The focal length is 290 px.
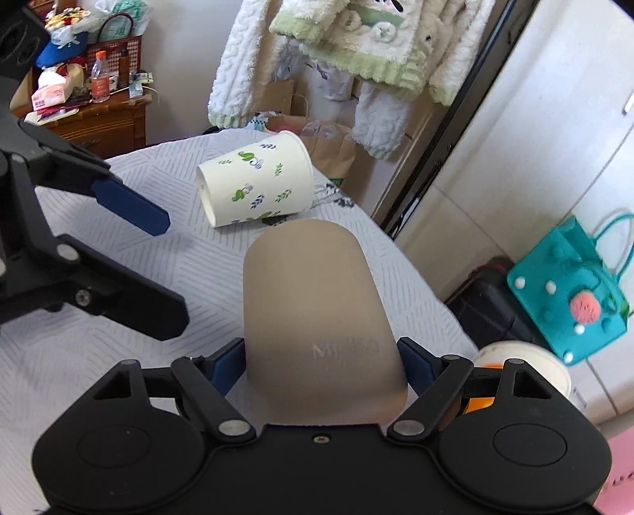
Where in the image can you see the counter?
[119, 357]

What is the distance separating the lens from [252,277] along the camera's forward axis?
0.138 metres

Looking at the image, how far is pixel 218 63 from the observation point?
101.5 centimetres

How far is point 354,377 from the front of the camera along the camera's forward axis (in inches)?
3.93

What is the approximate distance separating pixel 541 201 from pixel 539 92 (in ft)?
0.949

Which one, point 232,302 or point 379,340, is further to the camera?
point 232,302

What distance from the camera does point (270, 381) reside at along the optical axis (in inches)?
4.13

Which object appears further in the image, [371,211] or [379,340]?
[371,211]

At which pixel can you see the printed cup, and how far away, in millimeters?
[256, 182], 207 millimeters

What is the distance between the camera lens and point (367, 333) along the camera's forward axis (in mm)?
112

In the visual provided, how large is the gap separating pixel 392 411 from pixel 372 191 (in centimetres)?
114.3

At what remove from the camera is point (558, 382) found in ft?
0.455

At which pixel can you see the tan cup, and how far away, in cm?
(317, 317), 11.3 cm

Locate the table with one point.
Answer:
(96, 373)

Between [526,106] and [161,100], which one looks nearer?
[526,106]

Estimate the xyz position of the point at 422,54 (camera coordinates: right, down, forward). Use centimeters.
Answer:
(22.7, -49.4, 48.9)

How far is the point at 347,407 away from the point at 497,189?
0.799 metres

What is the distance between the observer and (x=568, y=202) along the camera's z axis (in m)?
0.533

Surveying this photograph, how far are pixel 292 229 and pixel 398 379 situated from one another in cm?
8.5

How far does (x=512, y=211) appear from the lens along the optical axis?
0.667 m

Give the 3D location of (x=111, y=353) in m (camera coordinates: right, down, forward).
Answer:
(-0.134, 0.049, 0.149)
